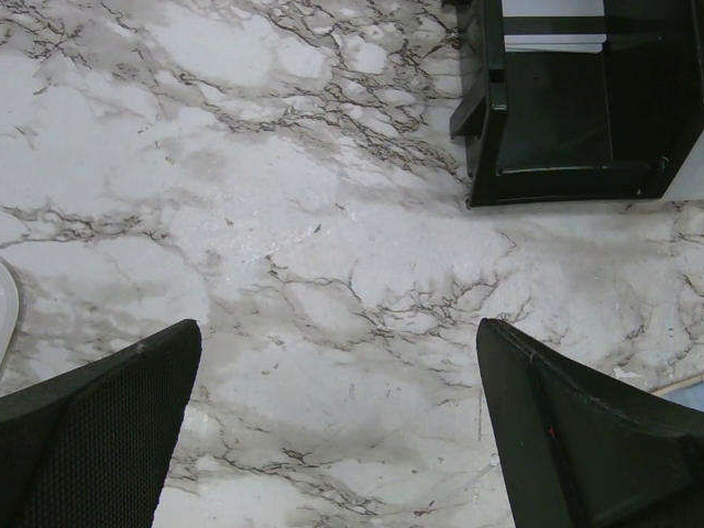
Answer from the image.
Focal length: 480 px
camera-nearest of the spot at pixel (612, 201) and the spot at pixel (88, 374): the spot at pixel (88, 374)
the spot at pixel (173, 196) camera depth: 30.0 centimetres
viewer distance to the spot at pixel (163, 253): 29.7 centimetres
